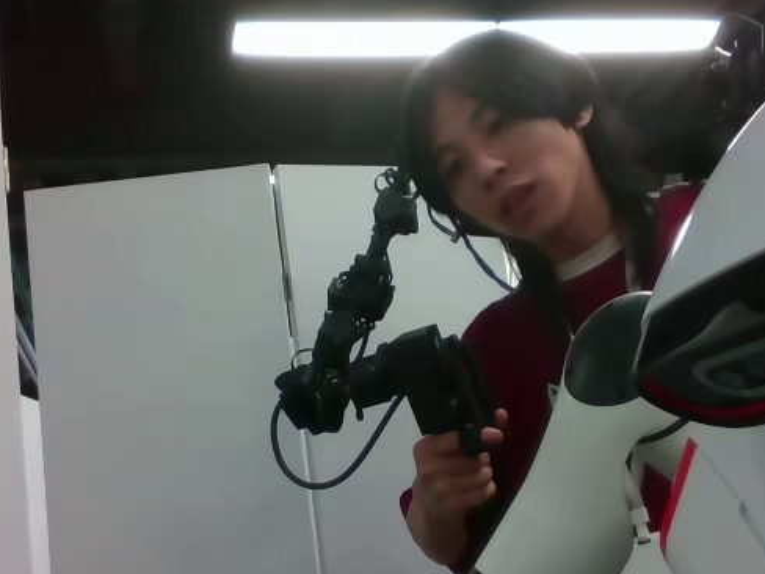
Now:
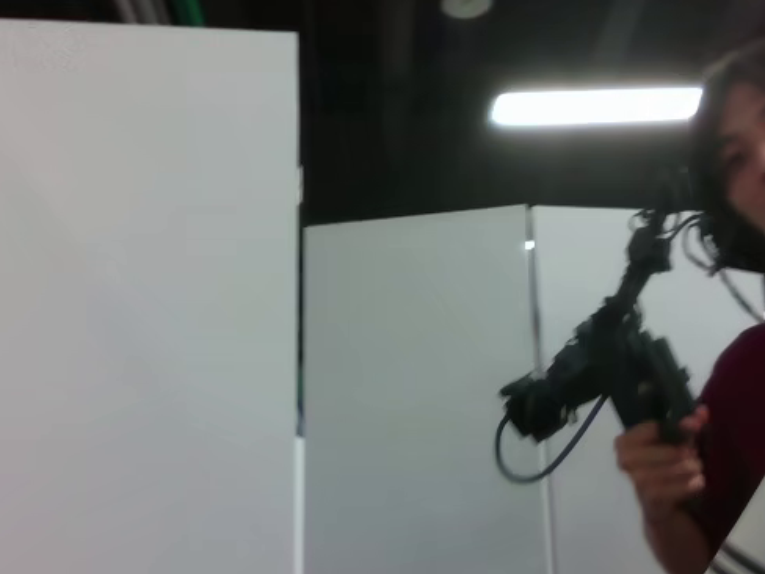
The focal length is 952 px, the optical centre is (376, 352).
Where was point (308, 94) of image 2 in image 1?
[23, 17]
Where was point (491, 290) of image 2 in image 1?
[240, 256]
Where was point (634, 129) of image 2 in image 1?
[372, 60]
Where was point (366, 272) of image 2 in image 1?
[101, 240]
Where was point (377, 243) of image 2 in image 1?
[111, 208]
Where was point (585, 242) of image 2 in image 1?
[333, 202]
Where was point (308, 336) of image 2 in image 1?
[39, 314]
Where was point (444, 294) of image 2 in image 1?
[190, 261]
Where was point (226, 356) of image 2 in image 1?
out of view
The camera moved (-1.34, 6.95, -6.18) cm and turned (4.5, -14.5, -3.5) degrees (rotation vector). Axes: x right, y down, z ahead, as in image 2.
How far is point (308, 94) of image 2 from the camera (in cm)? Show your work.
Same point in image 1: (23, 17)
Lens distortion: small
With the camera's turn undone = (23, 17) rotated by (-4.5, 14.5, 3.5) degrees = (300, 103)
Shift in y = 103 - 94 = 9 px, too small to triangulate
Estimated depth ≈ 459.7 cm
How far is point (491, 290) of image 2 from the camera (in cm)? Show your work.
Same point in image 1: (240, 256)
Lens distortion: small
With the camera's turn undone = (240, 256) rotated by (-4.5, 14.5, 3.5) degrees = (486, 331)
Shift in y = 331 - 290 = 41 px
Pixels from centre = 331 - 352 = -21 px
Depth = (focal length · move down - pixels from centre · move ahead) / shift = (952 · 6.95 - (-21) · (-6.18)) / 41 = (6616.4 - 129.78) / 41 = 6486.62 / 41 = 158.2 cm
